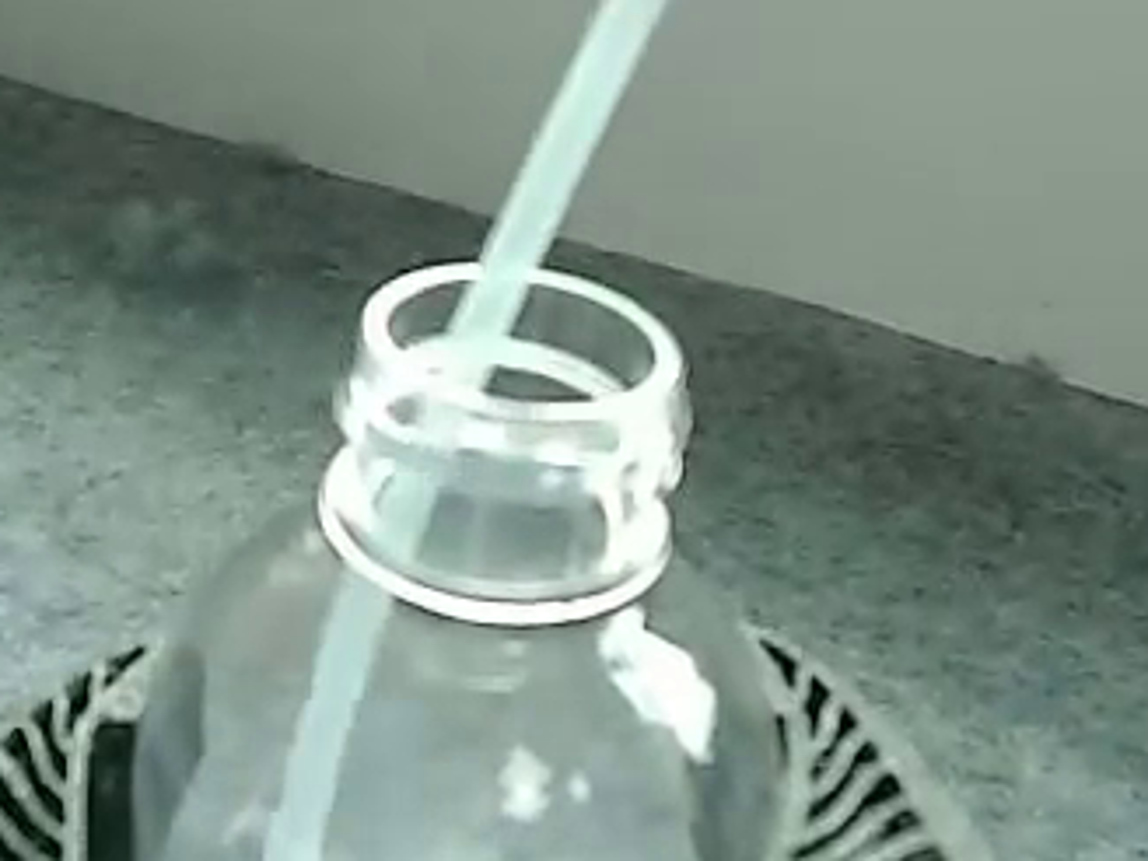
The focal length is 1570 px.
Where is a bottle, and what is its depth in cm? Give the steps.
Pixel: (551, 820)
Opposite edges: (139, 727), (775, 757)
Apparent size = √((775 - 139)² + (757 - 727)²) = 637 px
Physical size ≈ 4.6 cm
Distance = focal length × physical size / apparent size = 1570 × 4.6 / 637 = 11.3 cm
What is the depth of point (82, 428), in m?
0.381
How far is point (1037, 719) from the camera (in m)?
0.328
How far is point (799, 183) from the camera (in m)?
0.460
